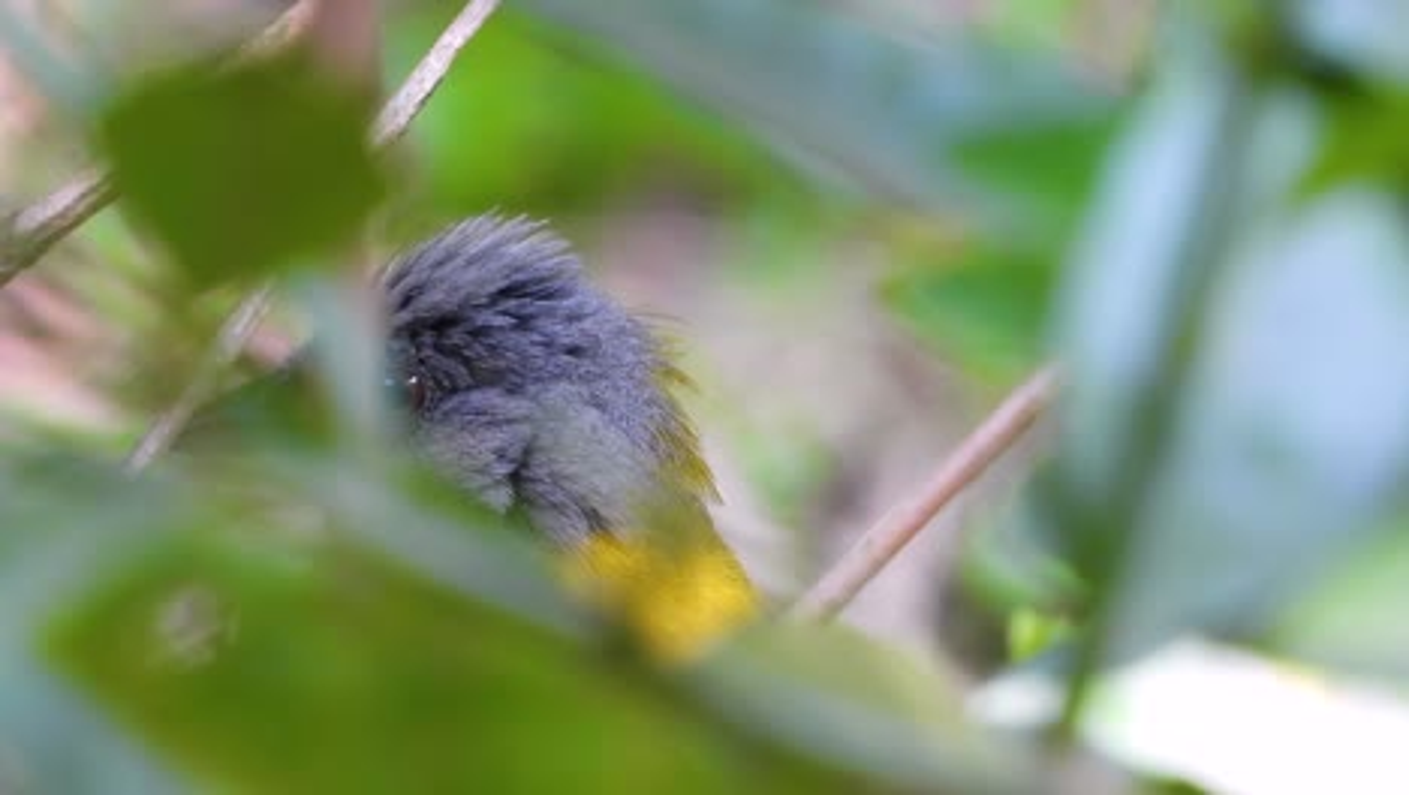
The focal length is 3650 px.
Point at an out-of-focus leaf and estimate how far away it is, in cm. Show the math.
Position in the image: (242, 164)
Edge pixels: (103, 146), (380, 179)
Size in pixels = sqrt((380 - 103)**2 + (179 - 146)**2) = 279 px
Actual size ~ 2.2 cm
Depth = focal length * actual size / size in pixels = 3650 * 2.2 / 279 = 28.8 cm
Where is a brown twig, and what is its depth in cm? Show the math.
Position in the image: (928, 498)
Edge pixels: (793, 615), (1055, 374)
Size in pixels = sqrt((1055 - 793)**2 + (615 - 374)**2) = 356 px
Actual size ~ 4.8 cm
Depth = focal length * actual size / size in pixels = 3650 * 4.8 / 356 = 49.2 cm
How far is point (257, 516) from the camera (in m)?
0.309
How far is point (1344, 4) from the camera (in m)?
0.295
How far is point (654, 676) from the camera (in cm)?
29.6
